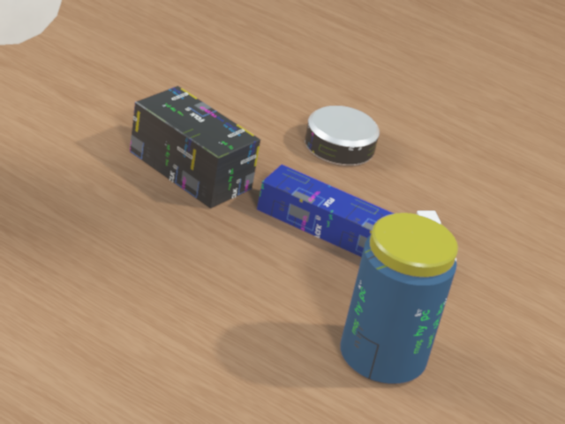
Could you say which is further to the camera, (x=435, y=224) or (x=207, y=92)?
(x=207, y=92)

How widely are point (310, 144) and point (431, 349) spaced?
0.38 meters

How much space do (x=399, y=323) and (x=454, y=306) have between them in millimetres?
176

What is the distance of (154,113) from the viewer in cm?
138.3

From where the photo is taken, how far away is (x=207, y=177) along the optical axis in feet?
4.45

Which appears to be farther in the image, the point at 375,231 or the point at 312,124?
the point at 312,124

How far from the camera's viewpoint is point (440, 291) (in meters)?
1.13

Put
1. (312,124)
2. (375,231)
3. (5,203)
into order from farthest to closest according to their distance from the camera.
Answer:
(312,124) > (5,203) > (375,231)

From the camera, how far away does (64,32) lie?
163.5 centimetres

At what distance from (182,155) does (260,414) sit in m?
0.35

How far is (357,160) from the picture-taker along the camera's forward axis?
1.48 meters

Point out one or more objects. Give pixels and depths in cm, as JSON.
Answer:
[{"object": "can", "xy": [342, 135], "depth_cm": 147.1}]

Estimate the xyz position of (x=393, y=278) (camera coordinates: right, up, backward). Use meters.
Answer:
(0.098, -0.059, -1.117)

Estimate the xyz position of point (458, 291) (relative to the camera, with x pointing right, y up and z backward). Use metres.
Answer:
(0.184, -0.083, -1.326)

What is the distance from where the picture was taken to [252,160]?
1.39 metres

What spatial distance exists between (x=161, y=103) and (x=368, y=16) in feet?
1.68

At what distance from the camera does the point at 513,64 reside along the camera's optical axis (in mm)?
1762

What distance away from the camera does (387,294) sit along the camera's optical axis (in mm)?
1128
